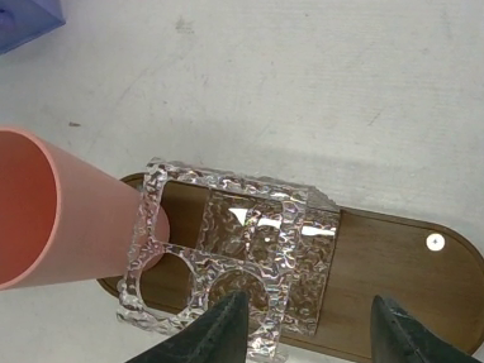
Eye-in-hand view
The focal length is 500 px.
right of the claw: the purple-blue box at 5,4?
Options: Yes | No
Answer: No
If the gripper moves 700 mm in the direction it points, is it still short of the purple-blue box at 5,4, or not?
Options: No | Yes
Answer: No
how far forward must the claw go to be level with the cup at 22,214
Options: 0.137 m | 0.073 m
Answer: 0.137 m
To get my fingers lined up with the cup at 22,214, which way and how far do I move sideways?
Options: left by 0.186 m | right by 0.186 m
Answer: left by 0.186 m
